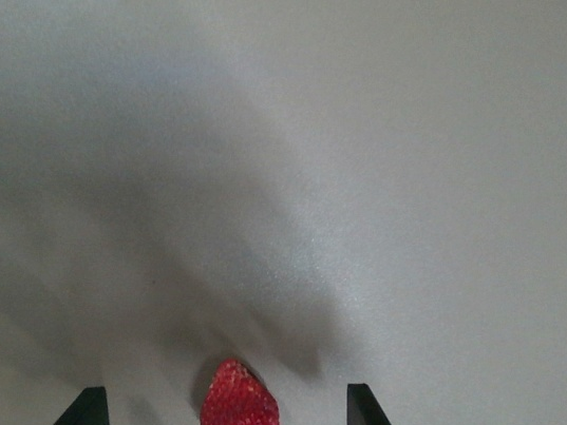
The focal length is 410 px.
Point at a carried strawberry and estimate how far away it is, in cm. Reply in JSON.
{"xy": [240, 410], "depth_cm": 15.0}
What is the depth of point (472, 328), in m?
0.18
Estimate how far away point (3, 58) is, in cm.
15.1
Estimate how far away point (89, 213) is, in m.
0.16
